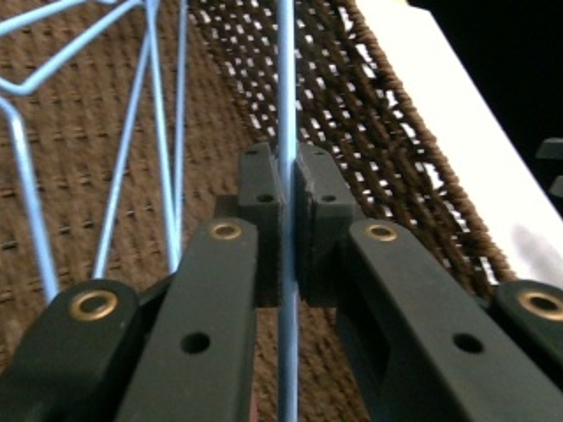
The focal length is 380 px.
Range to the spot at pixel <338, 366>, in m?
That's 0.248 m.

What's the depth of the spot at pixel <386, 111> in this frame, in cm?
Approximately 20.8 cm.

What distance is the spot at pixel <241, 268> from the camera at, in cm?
Roughly 6.8 cm.

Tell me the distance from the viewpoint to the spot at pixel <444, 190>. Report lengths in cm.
Looks like 19.5 cm.

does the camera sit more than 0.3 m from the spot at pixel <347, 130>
no

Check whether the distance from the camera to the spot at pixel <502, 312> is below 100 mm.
yes

